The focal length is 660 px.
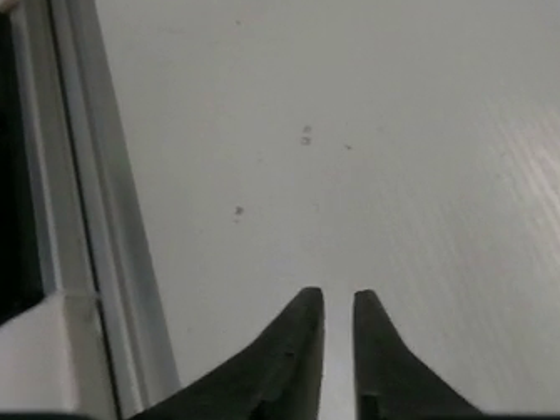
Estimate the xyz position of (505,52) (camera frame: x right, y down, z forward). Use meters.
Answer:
(0.081, -0.057, 0.229)

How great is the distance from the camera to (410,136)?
23.7 cm

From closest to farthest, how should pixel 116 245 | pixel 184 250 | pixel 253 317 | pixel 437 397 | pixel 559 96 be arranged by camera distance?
pixel 437 397
pixel 559 96
pixel 253 317
pixel 184 250
pixel 116 245

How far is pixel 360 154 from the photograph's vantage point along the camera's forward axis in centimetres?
24.6

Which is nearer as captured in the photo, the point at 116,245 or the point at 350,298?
the point at 350,298

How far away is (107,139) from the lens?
32.8 centimetres

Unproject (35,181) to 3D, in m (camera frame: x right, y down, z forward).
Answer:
(-0.115, -0.013, 0.329)

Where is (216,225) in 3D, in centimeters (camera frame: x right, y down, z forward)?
(-2.5, 0.6, 27.1)

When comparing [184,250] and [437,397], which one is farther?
[184,250]

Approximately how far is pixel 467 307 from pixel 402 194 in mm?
48

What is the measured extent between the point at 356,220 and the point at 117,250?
116 mm

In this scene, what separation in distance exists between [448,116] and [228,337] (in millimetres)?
115

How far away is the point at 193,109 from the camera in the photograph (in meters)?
0.303

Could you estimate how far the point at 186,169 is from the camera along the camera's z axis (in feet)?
0.954

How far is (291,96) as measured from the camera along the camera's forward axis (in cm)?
27.5

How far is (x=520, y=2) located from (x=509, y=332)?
0.122m

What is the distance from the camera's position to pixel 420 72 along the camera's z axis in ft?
0.804

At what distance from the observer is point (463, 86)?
233 millimetres

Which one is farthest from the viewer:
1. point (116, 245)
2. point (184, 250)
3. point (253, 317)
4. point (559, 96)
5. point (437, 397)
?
point (116, 245)

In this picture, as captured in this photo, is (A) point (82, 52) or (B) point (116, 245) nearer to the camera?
(B) point (116, 245)

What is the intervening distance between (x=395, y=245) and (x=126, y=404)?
0.125 meters

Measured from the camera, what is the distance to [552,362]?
0.184m
